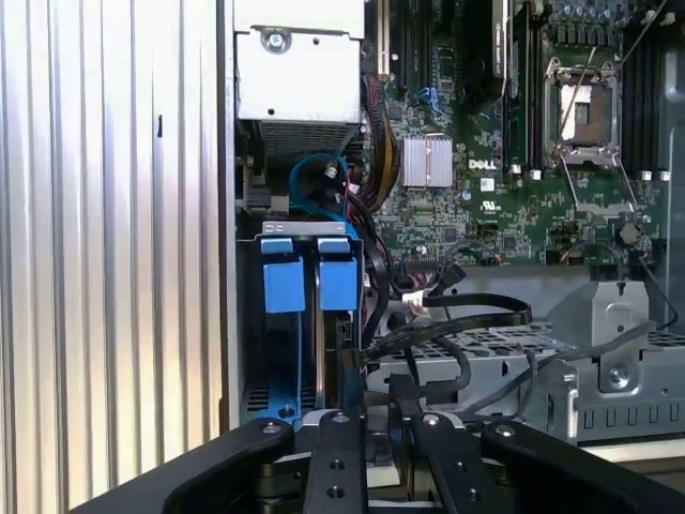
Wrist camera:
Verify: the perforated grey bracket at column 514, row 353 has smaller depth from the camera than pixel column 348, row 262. nope
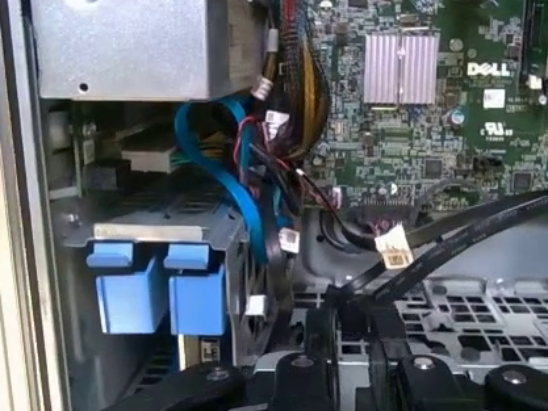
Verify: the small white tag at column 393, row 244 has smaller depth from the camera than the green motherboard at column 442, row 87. yep
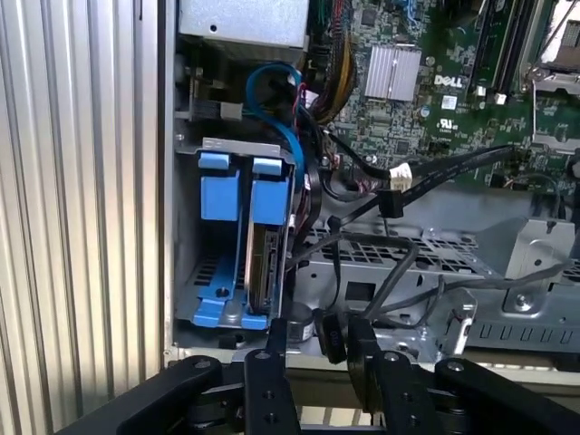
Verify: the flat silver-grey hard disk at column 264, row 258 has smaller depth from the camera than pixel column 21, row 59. yep
